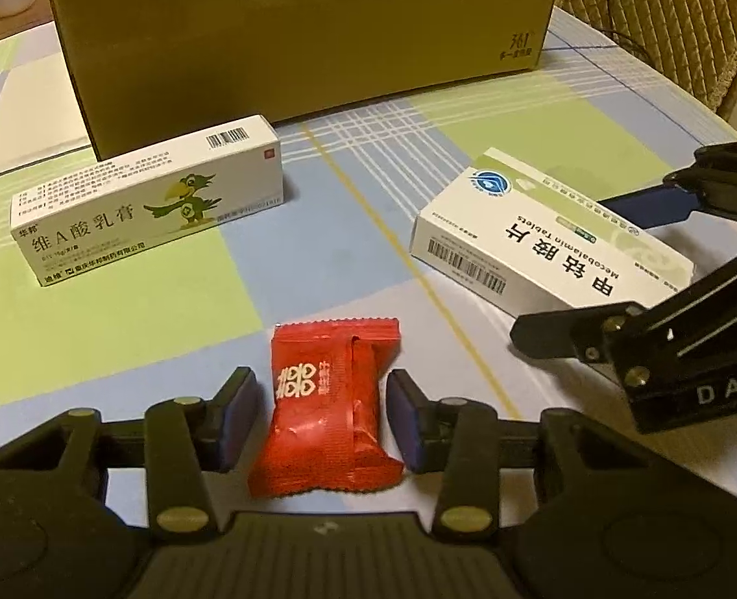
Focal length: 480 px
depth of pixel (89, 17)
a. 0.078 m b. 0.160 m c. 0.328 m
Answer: b. 0.160 m
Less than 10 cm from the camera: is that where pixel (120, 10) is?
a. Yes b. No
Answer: b. No
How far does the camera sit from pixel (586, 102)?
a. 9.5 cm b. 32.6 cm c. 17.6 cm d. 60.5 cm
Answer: b. 32.6 cm
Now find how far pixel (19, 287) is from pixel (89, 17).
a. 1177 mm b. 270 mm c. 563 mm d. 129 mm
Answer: d. 129 mm
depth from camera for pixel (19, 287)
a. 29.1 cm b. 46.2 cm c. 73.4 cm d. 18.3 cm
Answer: d. 18.3 cm
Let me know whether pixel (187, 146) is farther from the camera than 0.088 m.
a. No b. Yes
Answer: b. Yes
